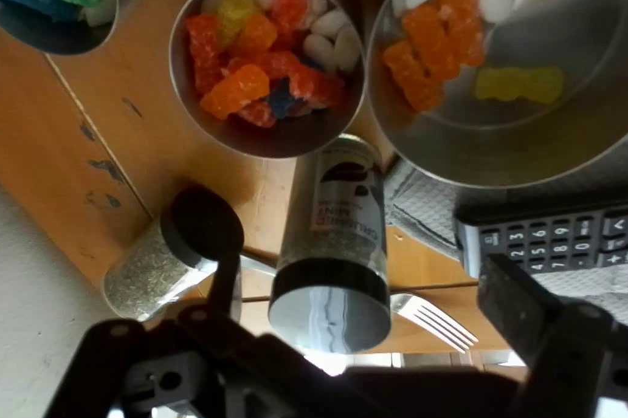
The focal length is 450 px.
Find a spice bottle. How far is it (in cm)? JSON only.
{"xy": [331, 316], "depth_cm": 15.4}
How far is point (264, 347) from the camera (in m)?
0.093
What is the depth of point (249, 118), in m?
0.180
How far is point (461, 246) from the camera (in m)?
0.217
